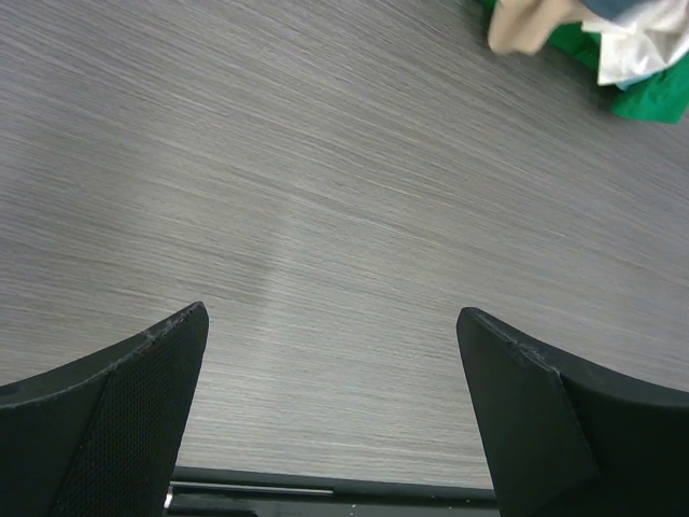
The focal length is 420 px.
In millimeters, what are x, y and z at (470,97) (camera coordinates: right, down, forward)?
(125, -163, 419)

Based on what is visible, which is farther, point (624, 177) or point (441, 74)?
point (624, 177)

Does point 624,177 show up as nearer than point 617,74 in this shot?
No

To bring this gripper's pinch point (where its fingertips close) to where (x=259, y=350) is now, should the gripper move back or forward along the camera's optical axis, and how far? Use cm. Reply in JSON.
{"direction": "forward", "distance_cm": 18.9}

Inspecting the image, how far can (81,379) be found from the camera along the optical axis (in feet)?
0.267

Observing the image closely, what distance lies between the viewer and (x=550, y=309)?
1.522ft

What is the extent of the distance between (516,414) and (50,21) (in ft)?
1.176

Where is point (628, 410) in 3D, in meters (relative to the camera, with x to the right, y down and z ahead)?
(0.043, 0.023, 0.063)

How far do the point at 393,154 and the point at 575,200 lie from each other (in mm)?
239

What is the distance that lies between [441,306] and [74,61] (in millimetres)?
353

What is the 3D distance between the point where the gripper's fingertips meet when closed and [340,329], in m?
0.220

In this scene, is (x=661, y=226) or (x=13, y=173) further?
(x=661, y=226)

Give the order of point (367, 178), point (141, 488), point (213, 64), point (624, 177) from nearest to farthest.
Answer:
point (141, 488) → point (213, 64) → point (367, 178) → point (624, 177)

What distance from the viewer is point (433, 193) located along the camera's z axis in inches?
15.82

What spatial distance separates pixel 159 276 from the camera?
0.309m

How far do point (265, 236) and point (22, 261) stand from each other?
0.536 feet

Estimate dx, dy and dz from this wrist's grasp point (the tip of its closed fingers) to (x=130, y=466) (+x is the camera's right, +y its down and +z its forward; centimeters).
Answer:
(-4.4, 2.7, -5.7)

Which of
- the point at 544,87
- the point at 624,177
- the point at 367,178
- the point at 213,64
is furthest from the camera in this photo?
the point at 624,177

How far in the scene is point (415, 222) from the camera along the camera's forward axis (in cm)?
39.4

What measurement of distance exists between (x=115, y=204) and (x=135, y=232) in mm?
23

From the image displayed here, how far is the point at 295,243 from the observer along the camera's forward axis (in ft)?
1.146

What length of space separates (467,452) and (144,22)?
46.8 centimetres

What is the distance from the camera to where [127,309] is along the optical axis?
0.301 meters

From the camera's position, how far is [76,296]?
288 millimetres

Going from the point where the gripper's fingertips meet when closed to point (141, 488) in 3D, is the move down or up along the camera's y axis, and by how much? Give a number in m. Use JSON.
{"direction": "down", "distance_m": 0.035}

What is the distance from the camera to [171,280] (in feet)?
1.024

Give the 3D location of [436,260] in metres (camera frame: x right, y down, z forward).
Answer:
(0.087, -0.001, 0.404)
